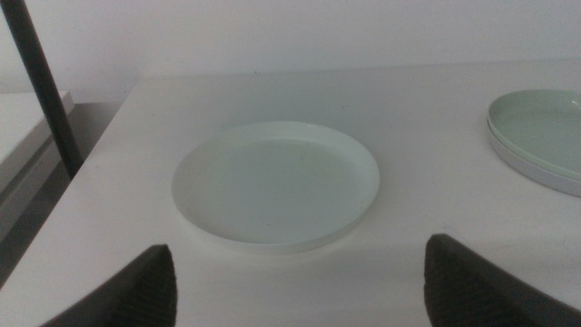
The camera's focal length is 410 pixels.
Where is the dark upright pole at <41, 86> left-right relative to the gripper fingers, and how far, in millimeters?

231 mm to the left

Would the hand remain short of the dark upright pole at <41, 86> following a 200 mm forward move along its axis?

yes

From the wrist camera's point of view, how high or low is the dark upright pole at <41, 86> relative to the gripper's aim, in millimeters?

3 mm up

